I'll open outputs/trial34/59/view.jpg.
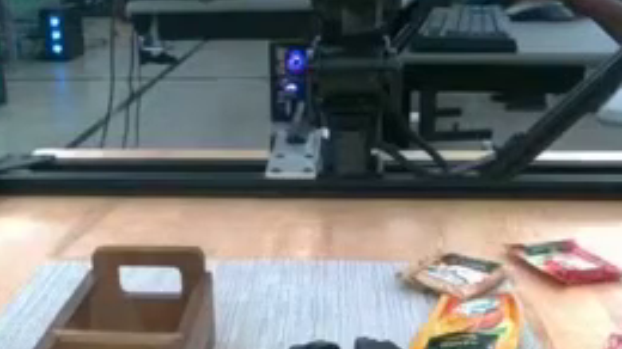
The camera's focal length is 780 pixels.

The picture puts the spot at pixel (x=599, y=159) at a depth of 33.0 inches.
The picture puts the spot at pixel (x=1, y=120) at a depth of 169.7 inches.
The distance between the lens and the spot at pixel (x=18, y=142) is 153.2 inches.
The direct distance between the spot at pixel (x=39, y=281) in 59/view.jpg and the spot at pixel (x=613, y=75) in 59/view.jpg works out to 21.1 inches.
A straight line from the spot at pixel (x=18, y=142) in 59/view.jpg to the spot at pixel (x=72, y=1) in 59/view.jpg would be 55.5 inches long.
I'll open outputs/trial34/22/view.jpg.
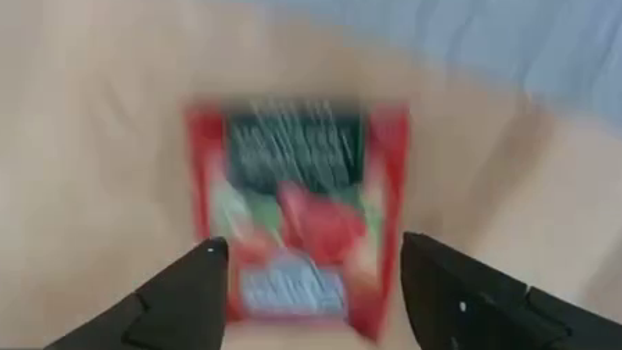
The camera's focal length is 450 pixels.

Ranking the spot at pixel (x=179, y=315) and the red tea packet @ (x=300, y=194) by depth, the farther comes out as the red tea packet @ (x=300, y=194).
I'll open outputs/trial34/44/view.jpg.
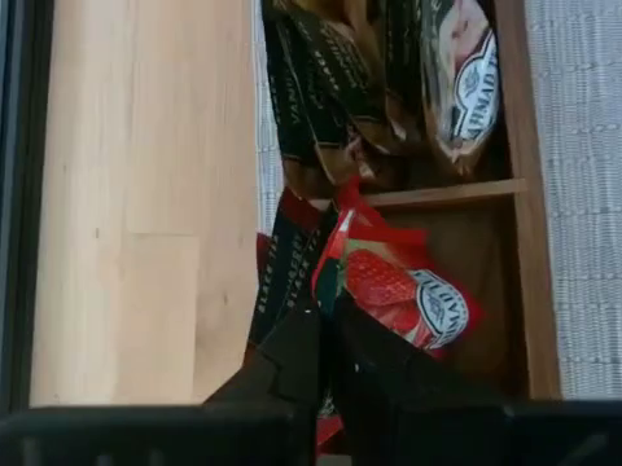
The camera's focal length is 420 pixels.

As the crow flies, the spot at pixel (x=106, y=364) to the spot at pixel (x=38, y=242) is 3.3 inches.
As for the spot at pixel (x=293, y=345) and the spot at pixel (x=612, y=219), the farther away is the spot at pixel (x=612, y=219).
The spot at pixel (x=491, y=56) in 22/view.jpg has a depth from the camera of 5.1 inches.
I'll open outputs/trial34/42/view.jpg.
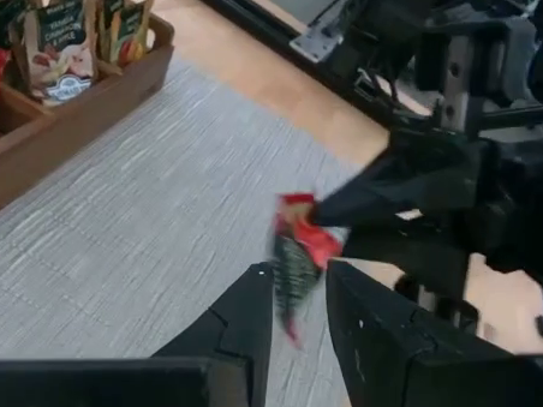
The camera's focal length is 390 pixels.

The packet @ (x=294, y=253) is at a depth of 6.6 inches.
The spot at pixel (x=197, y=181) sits 13.1 inches from the camera.
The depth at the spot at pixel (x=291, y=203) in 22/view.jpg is 5.2 inches.
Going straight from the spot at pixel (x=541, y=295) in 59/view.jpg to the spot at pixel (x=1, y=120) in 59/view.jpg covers 166.8 inches.
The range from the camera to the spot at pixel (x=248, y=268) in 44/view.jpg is 7.8 inches.
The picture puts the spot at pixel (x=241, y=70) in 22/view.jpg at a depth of 5.1 inches.
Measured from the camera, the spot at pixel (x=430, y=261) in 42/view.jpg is 7.8 inches away.
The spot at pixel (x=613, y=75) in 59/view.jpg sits 28.8 inches from the camera.
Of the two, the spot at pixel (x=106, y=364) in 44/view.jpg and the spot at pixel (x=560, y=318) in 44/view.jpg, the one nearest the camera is the spot at pixel (x=560, y=318) in 44/view.jpg.
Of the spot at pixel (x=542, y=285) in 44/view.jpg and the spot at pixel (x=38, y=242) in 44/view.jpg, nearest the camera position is the spot at pixel (x=542, y=285) in 44/view.jpg.
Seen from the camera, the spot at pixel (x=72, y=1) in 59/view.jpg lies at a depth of 194.6 inches.
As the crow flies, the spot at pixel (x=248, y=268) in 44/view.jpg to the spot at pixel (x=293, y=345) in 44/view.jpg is 4.9 inches.
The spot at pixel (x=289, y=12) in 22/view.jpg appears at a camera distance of 5.0 inches.
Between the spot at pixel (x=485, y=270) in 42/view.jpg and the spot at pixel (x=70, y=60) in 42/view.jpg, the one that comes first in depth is the spot at pixel (x=70, y=60) in 42/view.jpg.
